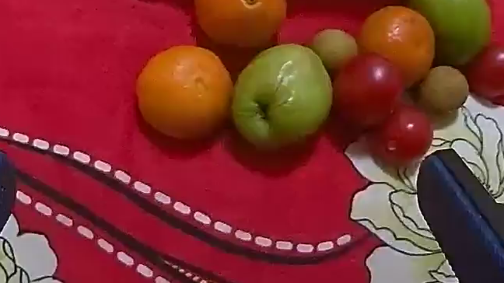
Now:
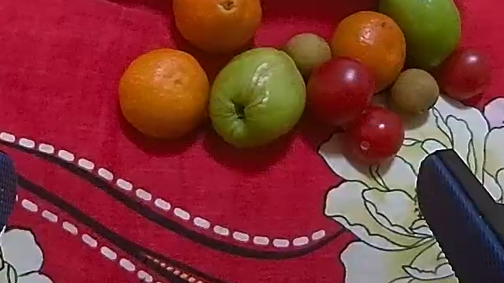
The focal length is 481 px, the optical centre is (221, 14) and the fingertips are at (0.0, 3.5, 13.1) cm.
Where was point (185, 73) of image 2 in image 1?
[206, 71]
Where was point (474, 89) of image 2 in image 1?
out of view
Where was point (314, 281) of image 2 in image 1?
out of view
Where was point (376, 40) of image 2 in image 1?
[405, 36]
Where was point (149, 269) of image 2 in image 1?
[167, 275]
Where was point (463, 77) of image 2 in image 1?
[493, 74]
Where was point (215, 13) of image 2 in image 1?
[237, 8]
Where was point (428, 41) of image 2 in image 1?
[457, 37]
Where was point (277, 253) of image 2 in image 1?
[300, 258]
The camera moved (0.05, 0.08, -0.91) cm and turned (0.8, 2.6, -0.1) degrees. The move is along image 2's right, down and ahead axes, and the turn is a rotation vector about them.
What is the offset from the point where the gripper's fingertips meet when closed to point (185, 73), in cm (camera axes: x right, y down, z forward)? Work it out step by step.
Same point in image 1: (206, 71)
Lens distortion: small
Corrected for the turn = (206, 71) rotated by (-0.8, -2.6, 0.1) degrees = (184, 78)
Disparity in y = 78 - 73 = 5 px, too small to triangulate
Depth ~ 19.9 cm
Right of the camera = (x - centre x) * depth / focal length = (185 - 221) * 19.9 / 481 = -1.5 cm
Down from the camera = (y - centre y) * depth / focal length = (73 - 14) * 19.9 / 481 = 2.4 cm
Offset = (right, down, depth) - fingertips = (-1.5, 2.4, 19.9) - (0.0, 3.5, 13.1) = (-1.5, -1.1, 6.8) cm
Would closing now pinch that exact spot? no
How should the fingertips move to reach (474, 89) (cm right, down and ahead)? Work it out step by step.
Same point in image 1: out of view, so can't triangulate
Depth ~ 23.7 cm
Right of the camera ~ 14.0 cm
Down from the camera ~ 4.2 cm
Offset = (right, down, depth) - fingertips = (14.0, 4.2, 23.7) - (0.0, 3.5, 13.1) = (14.0, 0.7, 10.6) cm
Would closing now pinch that exact spot? no
